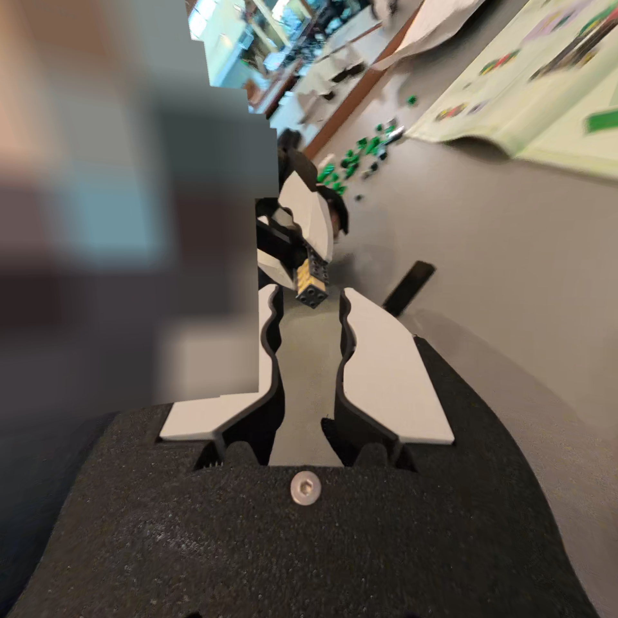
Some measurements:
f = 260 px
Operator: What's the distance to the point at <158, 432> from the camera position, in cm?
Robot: 6
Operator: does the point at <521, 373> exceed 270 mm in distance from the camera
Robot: no
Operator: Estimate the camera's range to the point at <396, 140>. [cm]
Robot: 36
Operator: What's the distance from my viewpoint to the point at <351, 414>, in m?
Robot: 0.07
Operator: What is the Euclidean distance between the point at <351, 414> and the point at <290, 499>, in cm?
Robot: 3
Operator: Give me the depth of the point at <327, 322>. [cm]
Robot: 28
